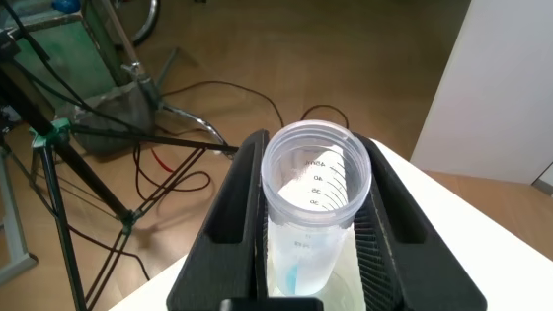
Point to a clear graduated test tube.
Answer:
(313, 200)

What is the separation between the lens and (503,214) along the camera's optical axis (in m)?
1.033

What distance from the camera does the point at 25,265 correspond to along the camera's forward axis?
3.496ft

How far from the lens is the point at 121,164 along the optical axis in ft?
4.396

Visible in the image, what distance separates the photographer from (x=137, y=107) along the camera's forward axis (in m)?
1.285

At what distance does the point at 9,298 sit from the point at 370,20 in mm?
2100

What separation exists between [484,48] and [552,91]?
0.744 feet

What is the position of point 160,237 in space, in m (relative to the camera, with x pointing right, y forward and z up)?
(-0.404, 1.110, -0.286)

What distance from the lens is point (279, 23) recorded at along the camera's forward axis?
78.10 inches

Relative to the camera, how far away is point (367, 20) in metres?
1.900

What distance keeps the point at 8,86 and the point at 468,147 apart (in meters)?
1.225

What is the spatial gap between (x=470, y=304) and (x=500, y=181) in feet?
4.237

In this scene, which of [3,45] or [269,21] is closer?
[3,45]

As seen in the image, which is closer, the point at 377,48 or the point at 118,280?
the point at 118,280

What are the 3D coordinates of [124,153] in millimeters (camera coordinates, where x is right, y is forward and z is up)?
(-656, 1377, 8)

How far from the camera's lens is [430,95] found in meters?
1.450

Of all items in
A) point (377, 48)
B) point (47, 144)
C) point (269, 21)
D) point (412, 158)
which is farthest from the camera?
point (269, 21)

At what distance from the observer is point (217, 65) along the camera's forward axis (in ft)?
5.811
